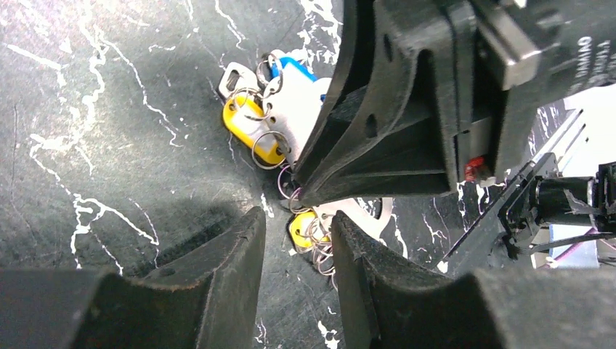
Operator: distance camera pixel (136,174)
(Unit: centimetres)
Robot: It's about 15.0 cm away.
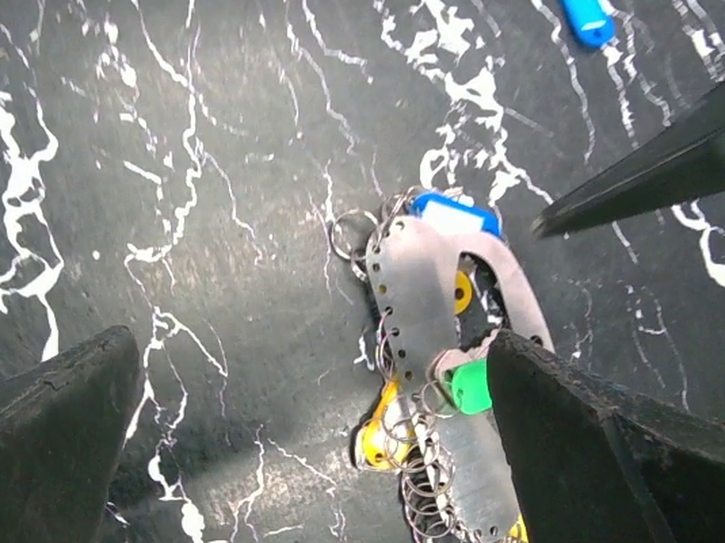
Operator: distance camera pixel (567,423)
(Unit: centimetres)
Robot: It's about 10.5 cm away.
